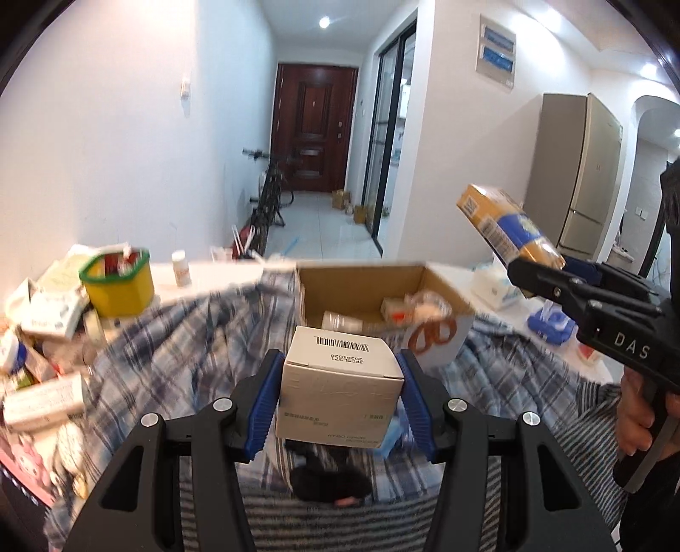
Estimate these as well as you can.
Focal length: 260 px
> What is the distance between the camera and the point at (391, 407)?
Around 10.0 cm.
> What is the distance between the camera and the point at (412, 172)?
Around 141.9 cm.
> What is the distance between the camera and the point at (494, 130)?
Around 124.6 cm.
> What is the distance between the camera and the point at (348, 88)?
Around 309.6 cm.
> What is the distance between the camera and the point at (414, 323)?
Around 27.6 cm.
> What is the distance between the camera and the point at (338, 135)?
Around 352.2 cm.
